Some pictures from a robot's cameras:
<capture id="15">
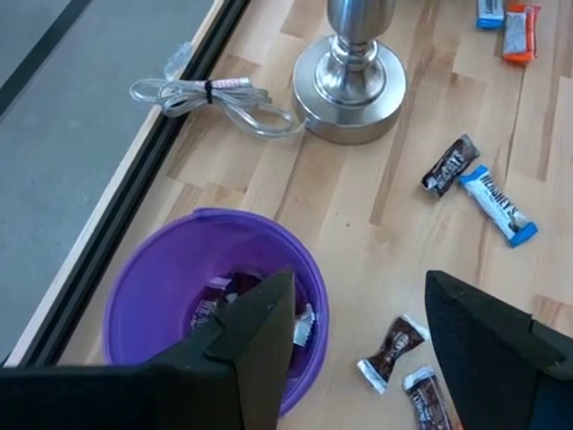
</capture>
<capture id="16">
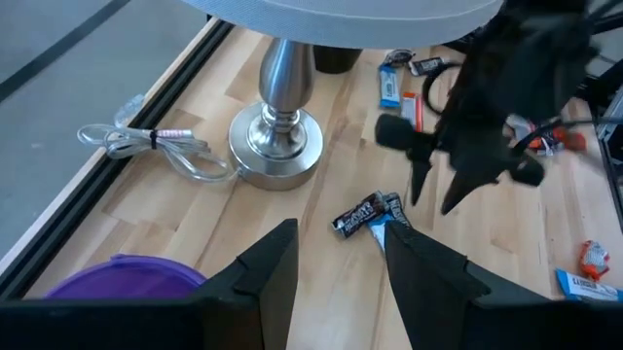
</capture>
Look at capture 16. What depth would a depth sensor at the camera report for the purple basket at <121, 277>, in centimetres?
24.6 centimeters
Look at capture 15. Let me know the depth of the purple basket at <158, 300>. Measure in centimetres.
31.6 centimeters
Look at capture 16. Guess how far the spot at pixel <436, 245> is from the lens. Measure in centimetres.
8.5 centimeters
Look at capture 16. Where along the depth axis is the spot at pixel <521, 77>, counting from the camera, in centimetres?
23.9 centimeters
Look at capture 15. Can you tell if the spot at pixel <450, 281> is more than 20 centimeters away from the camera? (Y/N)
N
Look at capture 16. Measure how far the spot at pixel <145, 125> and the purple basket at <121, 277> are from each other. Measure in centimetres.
22.2 centimeters
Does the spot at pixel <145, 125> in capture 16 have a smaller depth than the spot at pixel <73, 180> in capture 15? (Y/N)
Y
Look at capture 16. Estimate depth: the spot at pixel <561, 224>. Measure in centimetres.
48.3 centimeters
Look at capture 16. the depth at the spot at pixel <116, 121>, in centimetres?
37.3 centimeters
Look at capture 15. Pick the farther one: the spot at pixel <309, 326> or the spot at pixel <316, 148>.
the spot at pixel <316, 148>
